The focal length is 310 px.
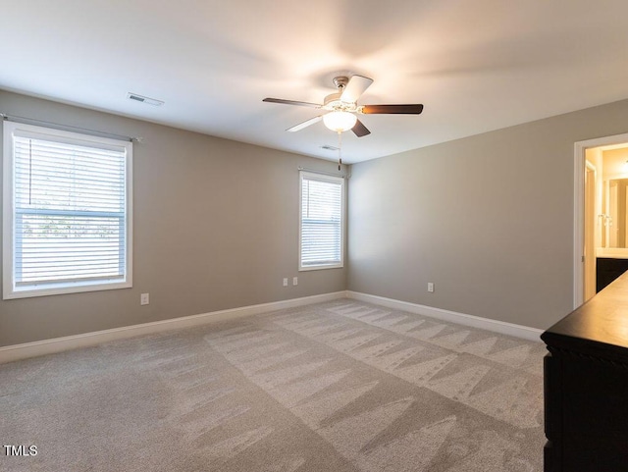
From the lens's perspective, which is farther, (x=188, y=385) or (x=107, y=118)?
(x=107, y=118)

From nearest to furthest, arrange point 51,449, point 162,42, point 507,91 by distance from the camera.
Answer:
point 51,449 < point 162,42 < point 507,91

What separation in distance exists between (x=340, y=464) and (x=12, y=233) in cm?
349

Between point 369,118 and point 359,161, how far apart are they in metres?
2.06

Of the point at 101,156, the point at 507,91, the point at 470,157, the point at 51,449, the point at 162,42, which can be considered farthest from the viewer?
the point at 470,157

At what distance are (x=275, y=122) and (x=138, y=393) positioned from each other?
2.96 metres

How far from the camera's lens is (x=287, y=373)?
8.71 feet

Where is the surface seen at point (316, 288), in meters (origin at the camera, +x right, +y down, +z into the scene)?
(0.04, 0.91, 5.27)

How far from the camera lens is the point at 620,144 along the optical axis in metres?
3.02

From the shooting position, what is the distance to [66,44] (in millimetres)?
2166

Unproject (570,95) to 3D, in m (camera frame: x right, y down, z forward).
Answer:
(2.38, -1.30, 2.83)

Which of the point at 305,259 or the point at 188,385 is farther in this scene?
the point at 305,259

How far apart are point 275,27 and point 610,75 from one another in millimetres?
2689

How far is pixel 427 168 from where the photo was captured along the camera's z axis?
4.52m

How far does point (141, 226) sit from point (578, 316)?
12.8ft

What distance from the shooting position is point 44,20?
6.30 feet

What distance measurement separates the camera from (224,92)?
2850 millimetres

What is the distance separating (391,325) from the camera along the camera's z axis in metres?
4.00

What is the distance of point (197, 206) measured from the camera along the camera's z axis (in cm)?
400

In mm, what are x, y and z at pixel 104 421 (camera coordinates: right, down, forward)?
(-1362, 1206, 1986)

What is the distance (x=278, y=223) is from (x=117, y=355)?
2643 mm

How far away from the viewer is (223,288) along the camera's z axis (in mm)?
4230

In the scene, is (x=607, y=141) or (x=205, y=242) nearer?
(x=607, y=141)
